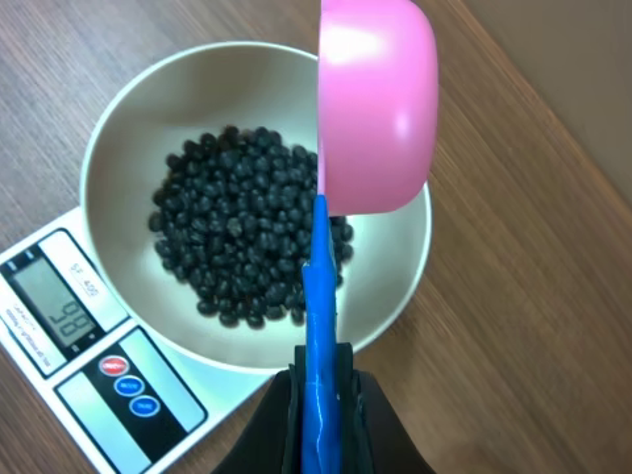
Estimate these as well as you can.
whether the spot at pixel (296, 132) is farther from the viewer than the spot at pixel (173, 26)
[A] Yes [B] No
B
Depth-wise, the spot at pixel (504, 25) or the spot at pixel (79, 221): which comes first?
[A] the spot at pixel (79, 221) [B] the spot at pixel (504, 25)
A
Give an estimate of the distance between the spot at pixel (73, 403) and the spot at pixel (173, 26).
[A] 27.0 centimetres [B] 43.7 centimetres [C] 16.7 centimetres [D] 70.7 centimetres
A
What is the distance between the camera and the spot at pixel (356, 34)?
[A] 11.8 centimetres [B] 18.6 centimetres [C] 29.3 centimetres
A
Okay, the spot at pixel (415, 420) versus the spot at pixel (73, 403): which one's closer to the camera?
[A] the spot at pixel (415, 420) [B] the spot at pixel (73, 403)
B
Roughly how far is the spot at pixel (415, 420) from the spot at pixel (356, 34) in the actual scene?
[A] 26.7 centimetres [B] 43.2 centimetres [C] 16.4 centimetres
A
